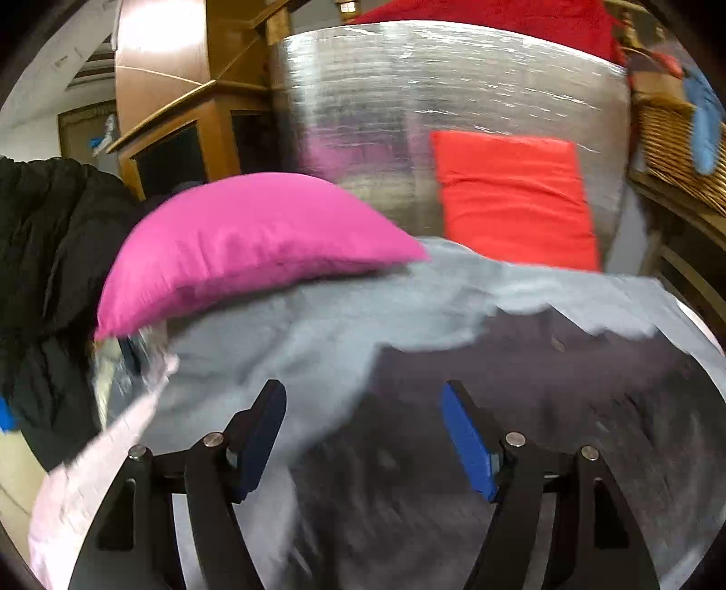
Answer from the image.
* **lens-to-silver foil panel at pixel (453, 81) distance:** 47.4 centimetres
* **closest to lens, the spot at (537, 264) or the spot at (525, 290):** The spot at (525, 290)
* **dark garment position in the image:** (522, 385)
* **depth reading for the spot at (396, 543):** 14.5 centimetres
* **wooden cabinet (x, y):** (182, 113)
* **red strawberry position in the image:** Not in frame
